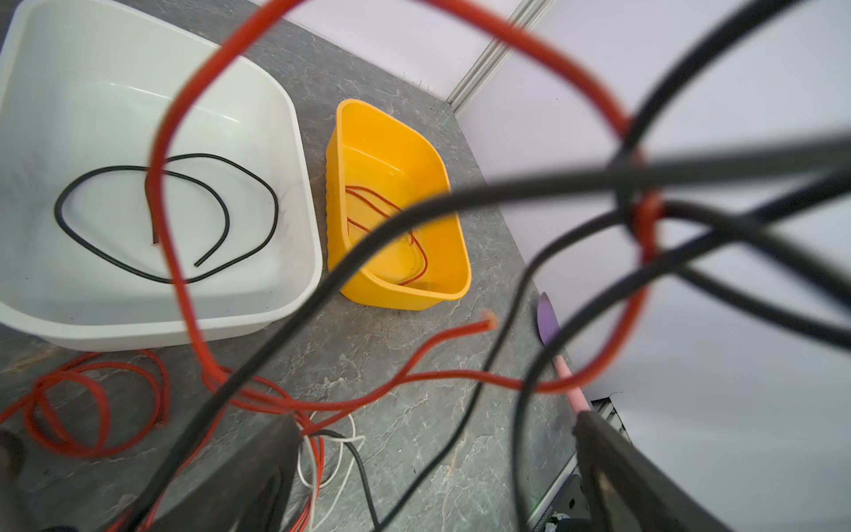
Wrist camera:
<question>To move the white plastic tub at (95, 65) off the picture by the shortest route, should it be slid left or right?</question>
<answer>left</answer>
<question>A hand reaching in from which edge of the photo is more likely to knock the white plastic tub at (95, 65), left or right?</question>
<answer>left</answer>
